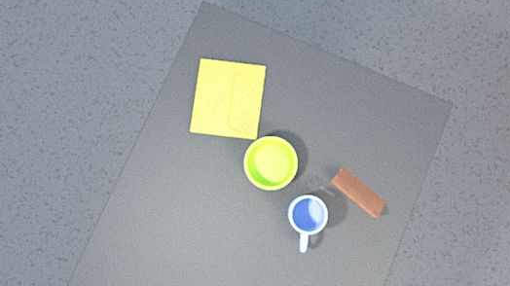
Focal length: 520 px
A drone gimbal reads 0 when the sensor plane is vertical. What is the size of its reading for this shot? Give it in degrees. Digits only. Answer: 84
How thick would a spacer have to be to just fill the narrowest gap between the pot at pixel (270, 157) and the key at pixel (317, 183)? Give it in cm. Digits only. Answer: 3.9
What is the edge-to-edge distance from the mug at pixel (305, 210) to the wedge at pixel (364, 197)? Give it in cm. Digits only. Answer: 4.7
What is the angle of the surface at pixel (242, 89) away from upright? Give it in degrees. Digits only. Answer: 90
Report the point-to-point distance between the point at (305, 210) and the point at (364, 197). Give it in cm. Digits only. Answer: 12.1
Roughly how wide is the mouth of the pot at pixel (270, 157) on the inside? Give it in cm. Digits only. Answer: 9.2
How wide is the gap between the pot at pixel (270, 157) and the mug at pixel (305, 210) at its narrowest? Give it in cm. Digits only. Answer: 3.4
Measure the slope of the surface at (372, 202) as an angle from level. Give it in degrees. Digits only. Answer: 51
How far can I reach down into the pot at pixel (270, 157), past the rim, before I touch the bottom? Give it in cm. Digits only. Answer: 4.9
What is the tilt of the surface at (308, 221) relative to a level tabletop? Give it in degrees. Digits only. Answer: 0
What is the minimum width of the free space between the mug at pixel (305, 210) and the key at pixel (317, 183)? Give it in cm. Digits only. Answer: 1.3
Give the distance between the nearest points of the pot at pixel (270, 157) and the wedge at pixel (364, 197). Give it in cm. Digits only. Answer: 7.6
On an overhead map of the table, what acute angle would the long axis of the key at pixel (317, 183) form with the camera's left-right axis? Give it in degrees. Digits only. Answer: 32
